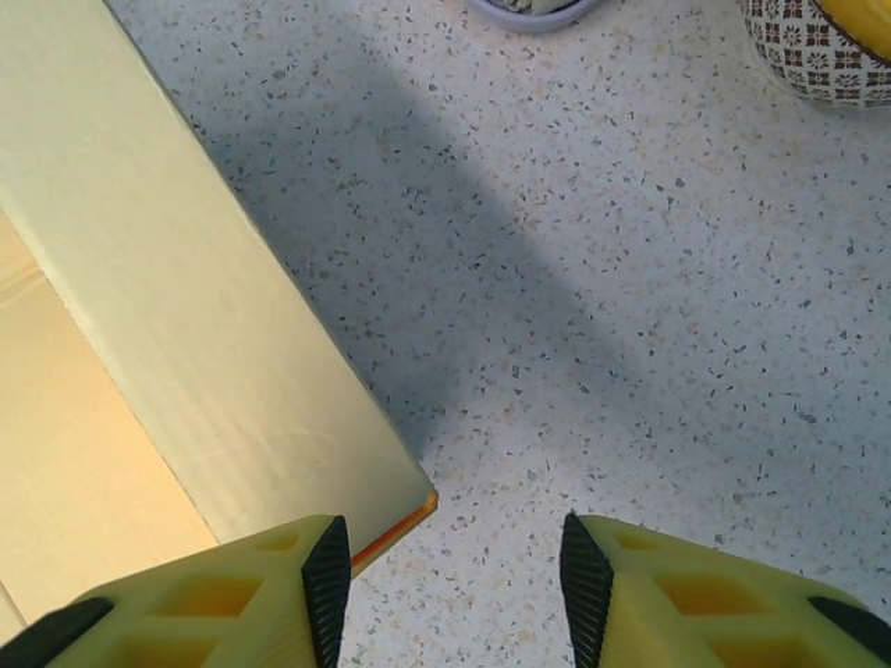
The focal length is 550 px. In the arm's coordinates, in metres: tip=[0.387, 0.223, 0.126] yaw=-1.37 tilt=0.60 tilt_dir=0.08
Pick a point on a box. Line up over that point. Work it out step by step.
Box: pixel (187, 414)
Where the gripper would land: (428, 472)
Error right in the image ≈ -0.053 m
Error up in the image ≈ 0.022 m
Image right, in the arm's axes = (cos(yaw), sin(yaw)) = (cos(-1.37), sin(-1.37)) = (0.199, -0.980)
Image up, in the arm's axes = (-sin(yaw), cos(yaw)) = (0.980, 0.199)
Move = error right × image right + error up × image up = -0.053 × (0.199, -0.980) + 0.022 × (0.980, 0.199) = (0.011, 0.056) m
Target = tip + move = (0.387, 0.223) + (0.011, 0.056) = (0.398, 0.279) m
Distance to move = √(0.011² + 0.056²) = 0.057 m
Lined up already (within 0.02 m)? 0.057 ≥ 0.02, so no
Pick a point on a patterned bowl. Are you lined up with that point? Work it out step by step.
Patterned bowl: pixel (812, 56)
Where the gripper would land: (428, 472)
Error right in the image ≈ 0.129 m
Error up in the image ≈ 0.142 m
Image right, in the arm's axes = (cos(yaw), sin(yaw)) = (cos(-1.37), sin(-1.37)) = (0.199, -0.980)
Image up, in the arm's axes = (-sin(yaw), cos(yaw)) = (0.980, 0.199)
Move = error right × image right + error up × image up = 0.129 × (0.199, -0.980) + 0.142 × (0.980, 0.199) = (0.165, -0.098) m
Target = tip + move = (0.387, 0.223) + (0.165, -0.098) = (0.552, 0.125) m
Distance to move = √(0.165² + (-0.098)²) = 0.192 m
Lined up (within 0.02 m)? 0.192 ≥ 0.02, so no
